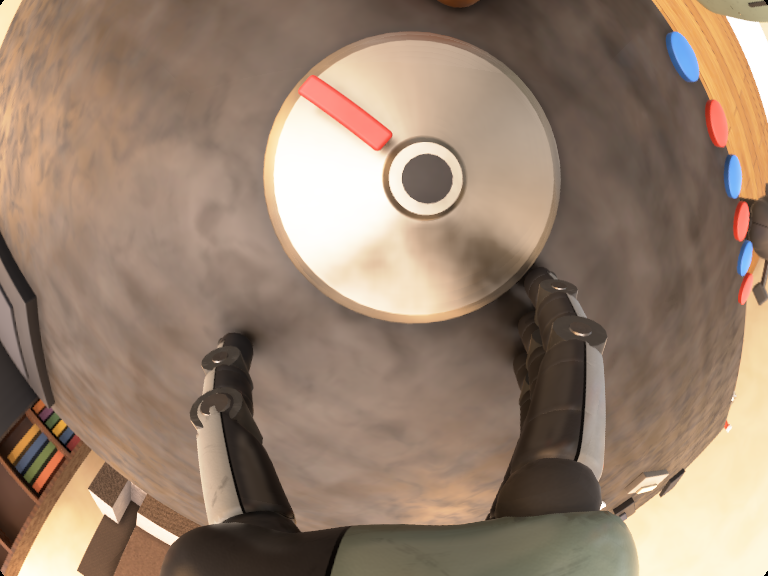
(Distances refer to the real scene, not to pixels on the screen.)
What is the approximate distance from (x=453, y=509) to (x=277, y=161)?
1.013ft

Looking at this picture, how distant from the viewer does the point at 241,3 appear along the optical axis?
0.07m

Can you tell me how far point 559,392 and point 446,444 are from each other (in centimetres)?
14.8

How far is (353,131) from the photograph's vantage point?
79 millimetres

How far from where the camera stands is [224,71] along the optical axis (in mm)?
87

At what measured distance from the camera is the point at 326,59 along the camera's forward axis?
0.262ft

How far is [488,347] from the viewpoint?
14.0 cm

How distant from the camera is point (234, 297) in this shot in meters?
0.13

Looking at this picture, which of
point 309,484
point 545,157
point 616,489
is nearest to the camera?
point 545,157

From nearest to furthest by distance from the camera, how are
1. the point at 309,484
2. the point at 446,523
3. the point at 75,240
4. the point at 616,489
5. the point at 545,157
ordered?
the point at 545,157 → the point at 75,240 → the point at 309,484 → the point at 446,523 → the point at 616,489

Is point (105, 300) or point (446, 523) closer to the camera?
point (105, 300)

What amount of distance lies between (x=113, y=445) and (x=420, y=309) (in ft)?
1.36

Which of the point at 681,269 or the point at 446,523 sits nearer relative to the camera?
the point at 681,269

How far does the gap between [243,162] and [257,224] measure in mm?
28

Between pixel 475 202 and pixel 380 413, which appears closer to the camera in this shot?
pixel 475 202

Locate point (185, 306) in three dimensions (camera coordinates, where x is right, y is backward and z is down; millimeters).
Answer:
(-108, -131, 10)

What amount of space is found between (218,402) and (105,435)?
34.4 cm

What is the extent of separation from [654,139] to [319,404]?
24.9 centimetres

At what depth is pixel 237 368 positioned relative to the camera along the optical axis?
106 millimetres

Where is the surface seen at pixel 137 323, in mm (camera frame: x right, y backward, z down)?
(-158, -136, 23)

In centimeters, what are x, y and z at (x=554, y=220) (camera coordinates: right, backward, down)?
(7.2, -10.4, -2.8)

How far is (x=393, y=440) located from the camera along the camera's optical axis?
16.8 centimetres

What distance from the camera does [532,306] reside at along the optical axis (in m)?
0.13
